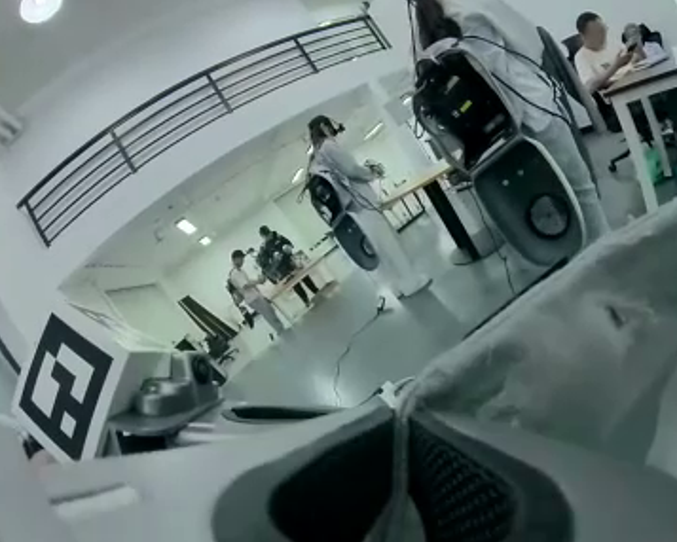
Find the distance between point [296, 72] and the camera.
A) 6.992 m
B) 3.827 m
B
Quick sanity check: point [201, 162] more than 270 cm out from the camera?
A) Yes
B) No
A
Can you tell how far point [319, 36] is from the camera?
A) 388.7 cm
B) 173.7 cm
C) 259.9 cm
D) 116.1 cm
A
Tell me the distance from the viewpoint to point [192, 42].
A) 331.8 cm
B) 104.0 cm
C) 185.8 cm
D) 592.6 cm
A
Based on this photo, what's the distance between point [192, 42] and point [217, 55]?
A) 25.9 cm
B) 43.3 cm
B
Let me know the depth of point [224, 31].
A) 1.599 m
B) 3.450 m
B
